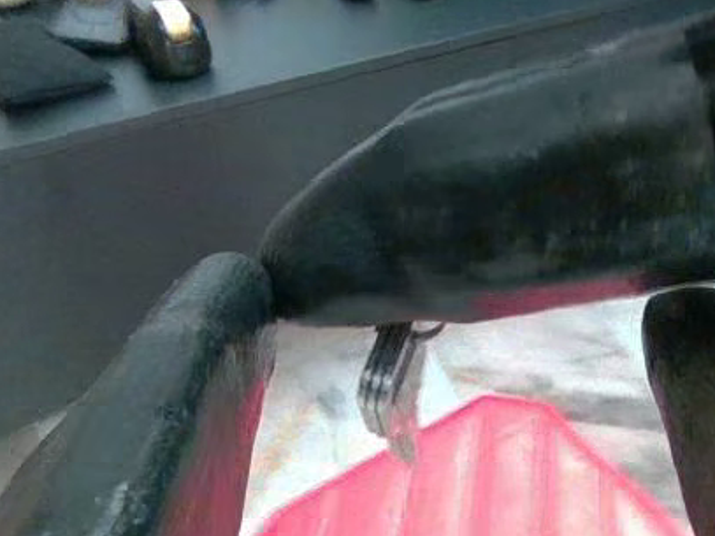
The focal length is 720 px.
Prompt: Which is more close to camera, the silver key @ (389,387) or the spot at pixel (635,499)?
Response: silver key @ (389,387)

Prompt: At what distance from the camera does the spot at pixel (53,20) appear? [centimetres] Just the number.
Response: 80.4

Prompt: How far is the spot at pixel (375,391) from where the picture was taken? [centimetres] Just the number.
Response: 11.9

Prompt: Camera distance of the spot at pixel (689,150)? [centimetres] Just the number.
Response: 7.1

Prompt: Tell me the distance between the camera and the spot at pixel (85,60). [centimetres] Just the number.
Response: 72.9

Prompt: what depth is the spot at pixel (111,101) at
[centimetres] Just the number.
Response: 70.5

